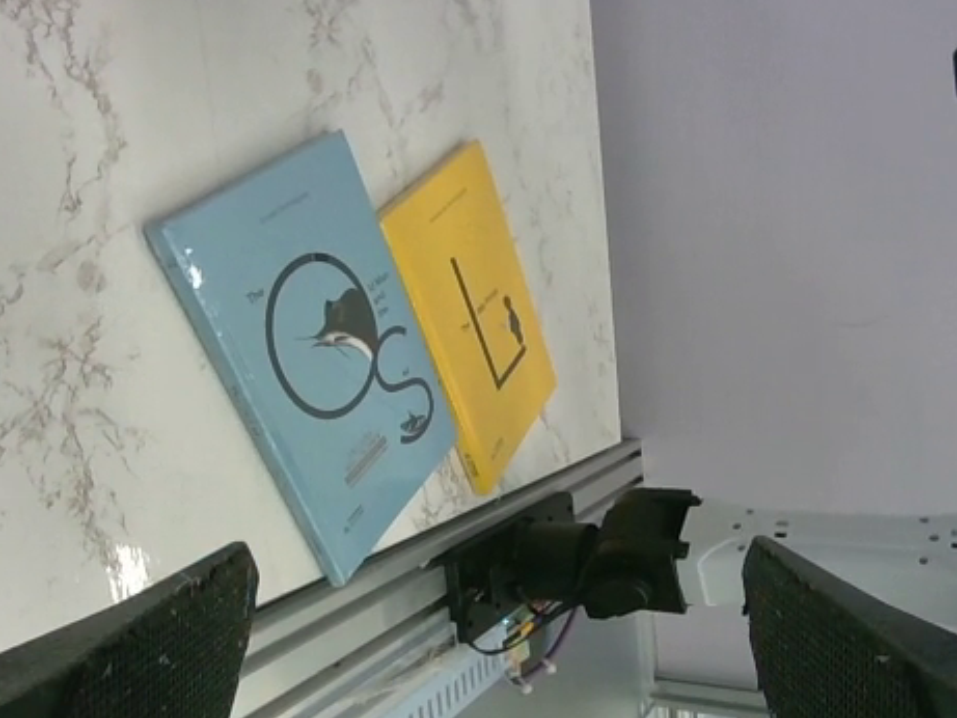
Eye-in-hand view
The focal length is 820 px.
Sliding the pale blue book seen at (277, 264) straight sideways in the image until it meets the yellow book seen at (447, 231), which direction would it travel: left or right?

Right.

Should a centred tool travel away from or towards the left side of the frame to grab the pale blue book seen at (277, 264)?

Towards.

